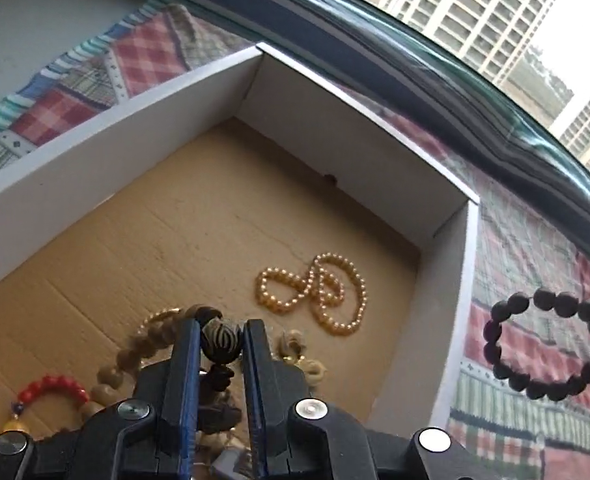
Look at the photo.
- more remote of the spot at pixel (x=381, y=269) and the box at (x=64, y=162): spot at pixel (x=381, y=269)
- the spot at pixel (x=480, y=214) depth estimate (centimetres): 62
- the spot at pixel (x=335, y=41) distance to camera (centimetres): 63
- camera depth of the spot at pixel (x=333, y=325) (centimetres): 35
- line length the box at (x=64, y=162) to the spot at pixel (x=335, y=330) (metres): 0.26
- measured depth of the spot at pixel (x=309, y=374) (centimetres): 31
